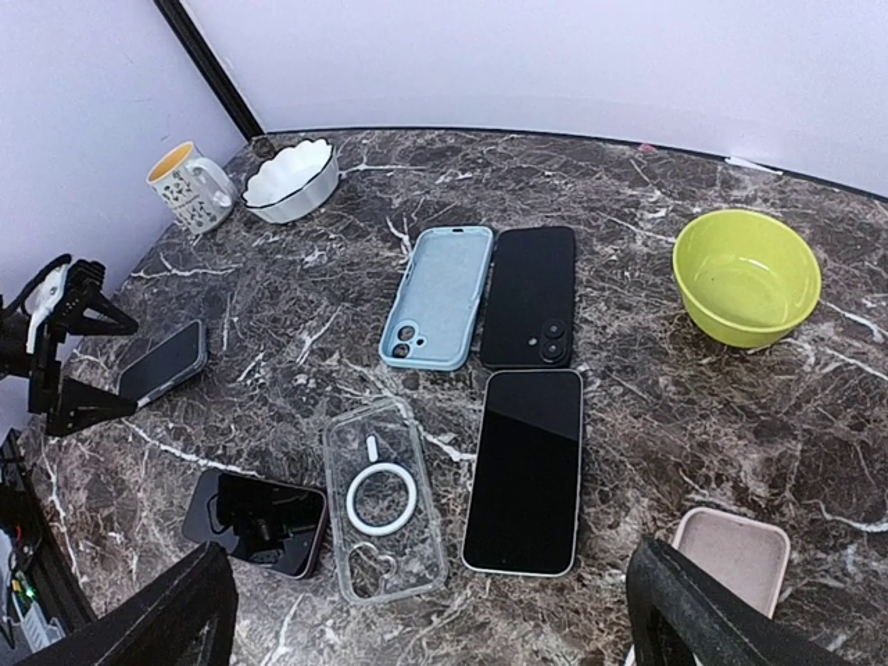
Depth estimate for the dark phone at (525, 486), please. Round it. 29 cm
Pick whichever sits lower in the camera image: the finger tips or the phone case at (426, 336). The finger tips
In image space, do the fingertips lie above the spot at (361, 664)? Yes
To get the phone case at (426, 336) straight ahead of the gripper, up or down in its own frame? Down
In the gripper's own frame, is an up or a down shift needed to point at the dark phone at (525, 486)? Down
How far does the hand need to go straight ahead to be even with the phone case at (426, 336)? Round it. 30 cm
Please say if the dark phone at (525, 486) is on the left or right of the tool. Right
